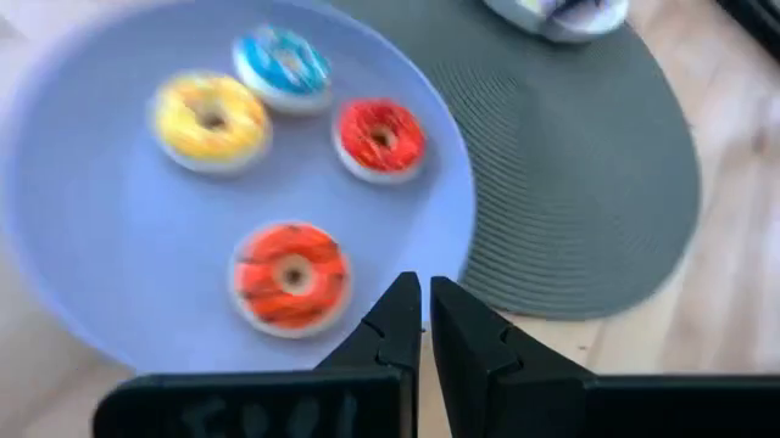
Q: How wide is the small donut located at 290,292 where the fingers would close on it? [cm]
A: Something like 5.3 cm.
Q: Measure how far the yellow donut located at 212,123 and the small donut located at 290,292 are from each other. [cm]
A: Roughly 8.9 cm.
